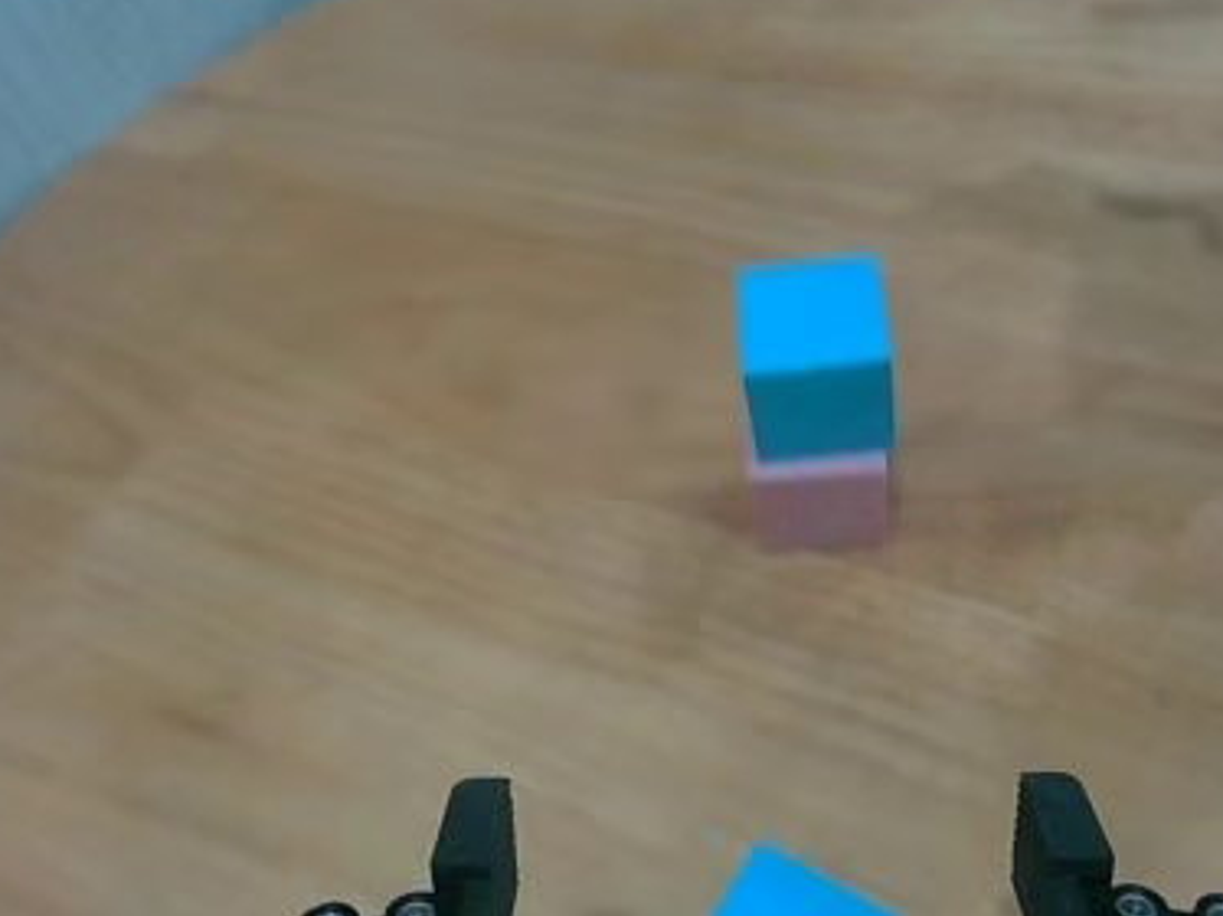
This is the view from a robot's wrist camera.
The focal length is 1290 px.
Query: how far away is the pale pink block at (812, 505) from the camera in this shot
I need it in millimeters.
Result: 285 millimeters from the camera.
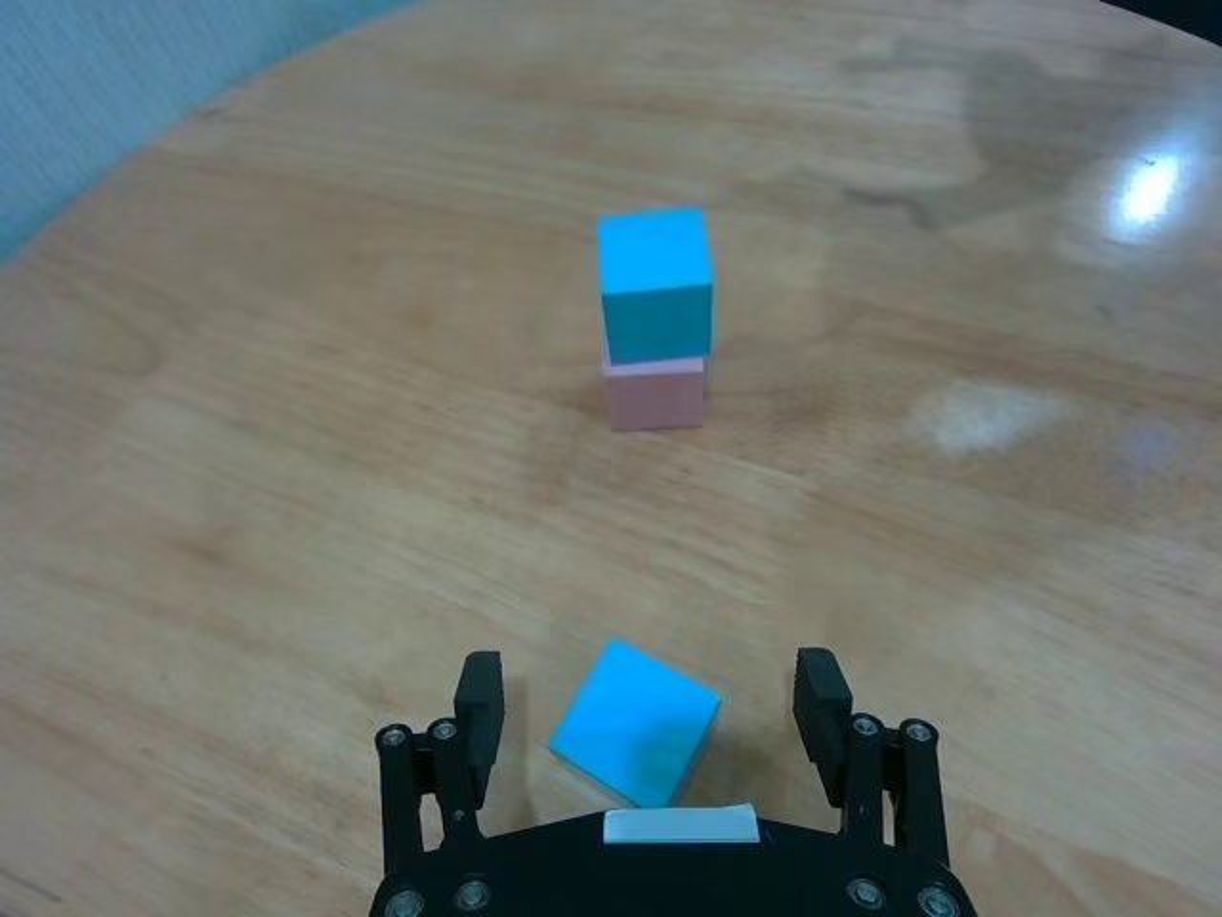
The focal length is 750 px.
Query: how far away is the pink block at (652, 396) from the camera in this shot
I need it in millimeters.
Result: 230 millimeters from the camera.
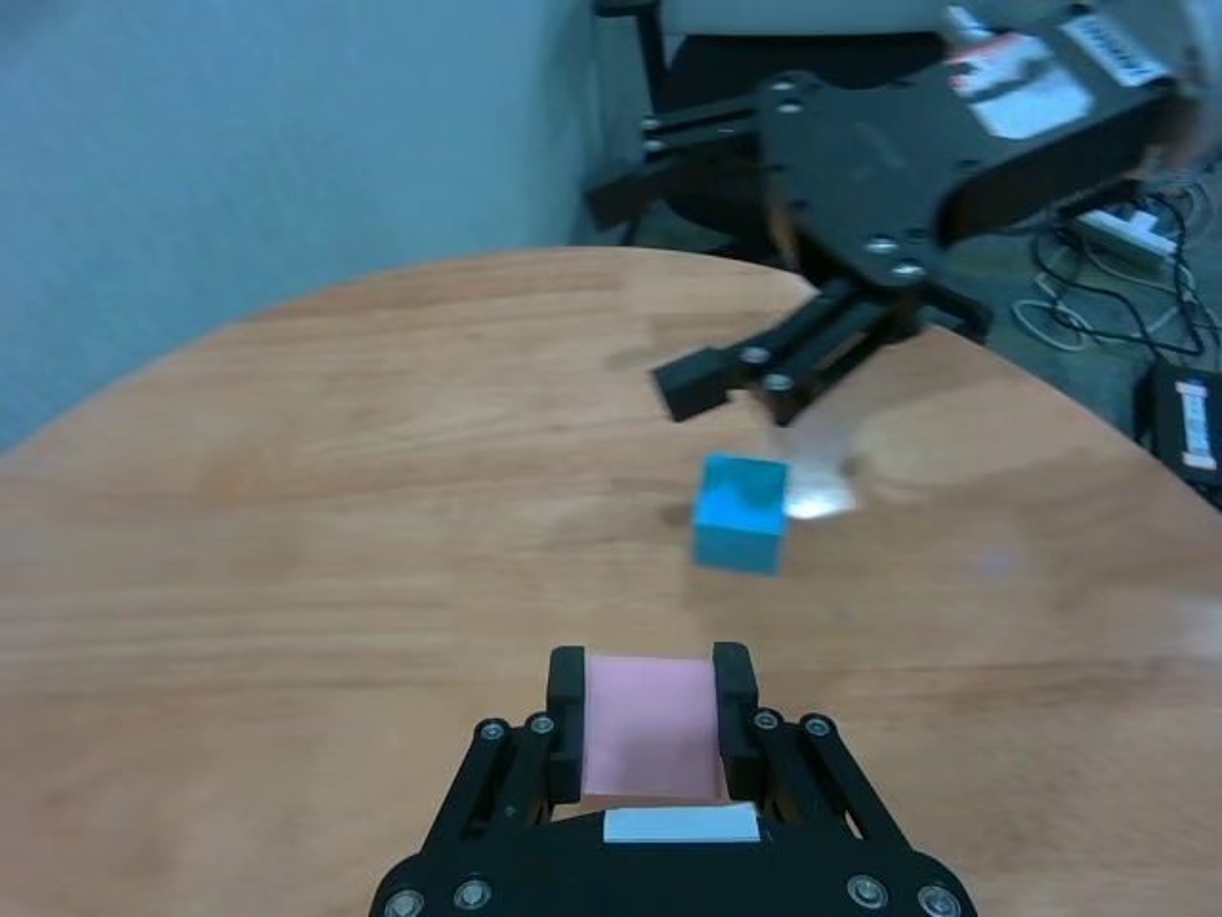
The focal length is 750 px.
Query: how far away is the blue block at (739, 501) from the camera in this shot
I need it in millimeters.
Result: 259 millimeters from the camera.
